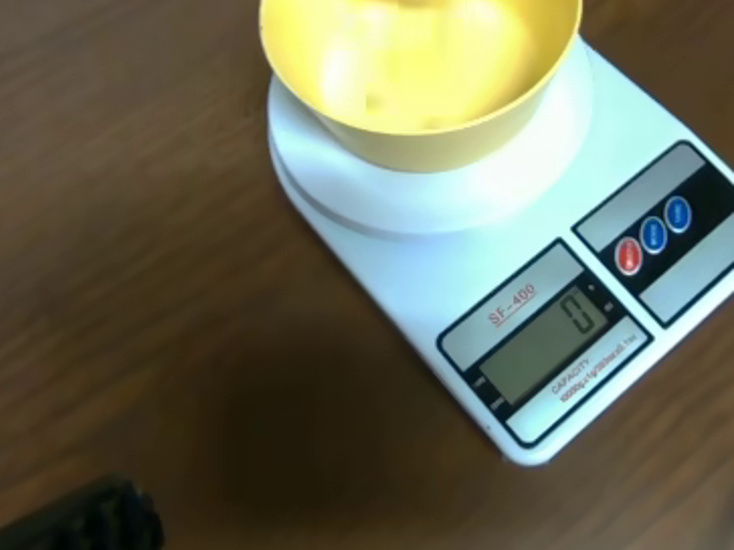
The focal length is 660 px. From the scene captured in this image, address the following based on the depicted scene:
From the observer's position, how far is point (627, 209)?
0.858ft

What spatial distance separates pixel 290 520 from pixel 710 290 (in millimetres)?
189

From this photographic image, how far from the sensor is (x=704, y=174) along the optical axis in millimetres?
262

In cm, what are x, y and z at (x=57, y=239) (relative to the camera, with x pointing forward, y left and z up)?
(33.2, 14.2, 1.6)

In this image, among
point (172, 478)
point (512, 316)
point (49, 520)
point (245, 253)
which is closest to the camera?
point (49, 520)

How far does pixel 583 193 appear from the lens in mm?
266

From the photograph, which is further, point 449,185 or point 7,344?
point 7,344

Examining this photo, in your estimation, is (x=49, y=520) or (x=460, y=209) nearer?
(x=49, y=520)

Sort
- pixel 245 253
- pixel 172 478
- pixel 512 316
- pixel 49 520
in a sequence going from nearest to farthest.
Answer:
pixel 49 520 < pixel 512 316 < pixel 172 478 < pixel 245 253

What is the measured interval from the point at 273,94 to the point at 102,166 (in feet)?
0.339

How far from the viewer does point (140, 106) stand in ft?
1.172

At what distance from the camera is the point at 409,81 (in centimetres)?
28.1

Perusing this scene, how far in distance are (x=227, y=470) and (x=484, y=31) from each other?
21.2 cm

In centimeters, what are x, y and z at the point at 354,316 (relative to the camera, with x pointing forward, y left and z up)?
(28.7, 0.4, -1.8)

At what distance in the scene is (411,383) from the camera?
270 millimetres

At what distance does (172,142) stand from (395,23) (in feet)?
0.418

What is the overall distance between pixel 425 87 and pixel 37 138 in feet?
0.675

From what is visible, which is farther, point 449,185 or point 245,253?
point 245,253

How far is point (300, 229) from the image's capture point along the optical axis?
0.310m

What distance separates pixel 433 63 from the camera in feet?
0.929

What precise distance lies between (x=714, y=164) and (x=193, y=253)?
0.771 feet

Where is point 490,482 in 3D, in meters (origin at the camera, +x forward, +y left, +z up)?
(0.248, -0.048, -0.080)

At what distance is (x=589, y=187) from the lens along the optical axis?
267 millimetres
